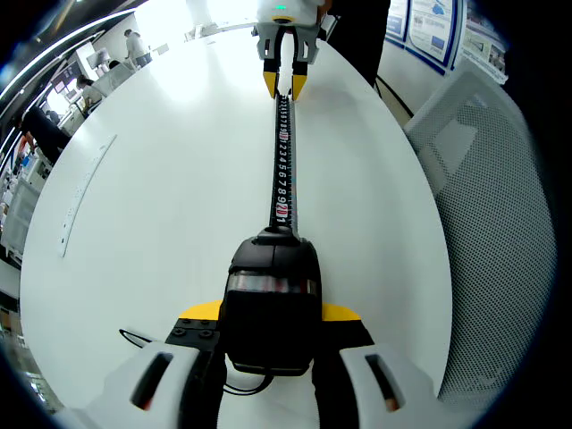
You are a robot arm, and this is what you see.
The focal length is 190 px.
the black plastic tape measure case @ (270, 286) distance from viewpoint ... 7.1 cm
the spot at (342, 177) camera range ... 19.2 cm
the spot at (416, 222) depth from viewpoint ... 16.5 cm
the spot at (135, 328) depth from viewpoint ... 12.6 cm
far object the spot at (195, 283) vs the spot at (309, 123) ... the spot at (309, 123)
the spot at (269, 150) depth value ... 21.2 cm
the spot at (421, 220) depth from viewpoint ... 16.6 cm
